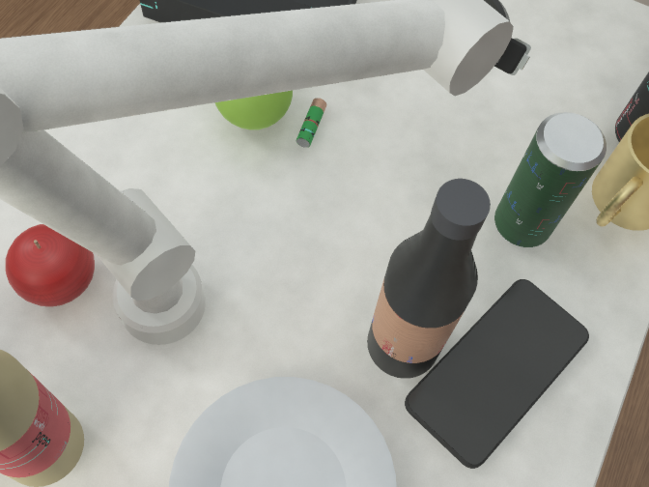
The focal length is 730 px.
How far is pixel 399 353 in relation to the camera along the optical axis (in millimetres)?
543

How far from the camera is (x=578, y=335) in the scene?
607 millimetres

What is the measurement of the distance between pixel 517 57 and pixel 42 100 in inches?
14.95

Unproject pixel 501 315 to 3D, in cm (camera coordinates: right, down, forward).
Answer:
(14.9, 6.0, 61.2)

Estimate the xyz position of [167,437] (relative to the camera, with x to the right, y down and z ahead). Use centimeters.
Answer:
(-12.0, 14.8, 56.2)

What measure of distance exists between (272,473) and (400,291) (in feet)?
0.605

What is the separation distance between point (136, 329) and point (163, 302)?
0.110ft

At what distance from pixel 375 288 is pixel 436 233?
217mm

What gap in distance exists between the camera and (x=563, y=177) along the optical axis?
1.788ft

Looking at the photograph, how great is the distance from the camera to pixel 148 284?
1.632 feet

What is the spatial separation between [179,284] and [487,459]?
27.3cm

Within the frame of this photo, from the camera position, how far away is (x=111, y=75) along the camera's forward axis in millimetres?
323

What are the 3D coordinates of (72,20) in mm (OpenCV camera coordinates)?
(-575, -509, 1684)

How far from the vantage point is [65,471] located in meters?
0.538

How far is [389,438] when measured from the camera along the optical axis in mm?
569

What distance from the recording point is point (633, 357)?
60.9 cm

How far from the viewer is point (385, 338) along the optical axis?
53.9 cm

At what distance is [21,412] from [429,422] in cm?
29.5
